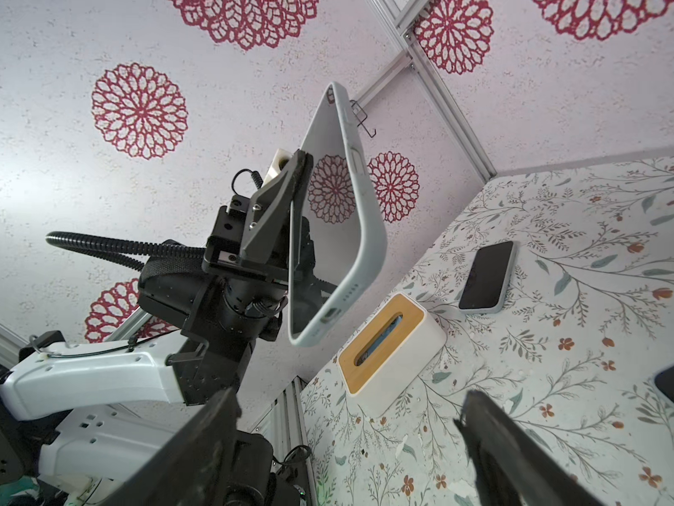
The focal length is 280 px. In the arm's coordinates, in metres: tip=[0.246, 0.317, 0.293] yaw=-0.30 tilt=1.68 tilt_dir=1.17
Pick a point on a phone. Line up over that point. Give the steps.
Phone: at (482, 296)
Going straight down, the gripper lands: below the image
Gap right in the image: about 0.071 m
Gap up in the image: about 0.351 m
Image right, in the arm's axes = (cos(yaw), sin(yaw)) = (cos(-0.30), sin(-0.30)) = (0.955, -0.296)
Image up, in the arm's axes = (-sin(yaw), cos(yaw)) = (0.296, 0.955)
Move = gap right * image right + gap up * image up = 0.071 * (0.955, -0.296) + 0.351 * (0.296, 0.955) = (0.172, 0.314) m
New position = tip + move = (0.246, 0.317) + (0.172, 0.314) = (0.418, 0.631) m
Length of the move = sqrt(0.172^2 + 0.314^2) = 0.358 m
Lined up already (within 0.02 m)? 0.358 >= 0.02, so no
